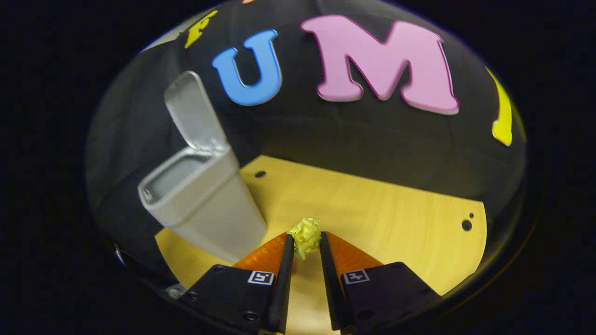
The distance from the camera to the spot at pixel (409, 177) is 41 cm.
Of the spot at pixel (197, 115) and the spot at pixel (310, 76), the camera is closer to the spot at pixel (197, 115).
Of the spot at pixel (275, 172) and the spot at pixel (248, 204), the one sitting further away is the spot at pixel (275, 172).
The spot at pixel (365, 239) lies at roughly 33 cm from the camera.
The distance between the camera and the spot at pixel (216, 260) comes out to 33 cm.
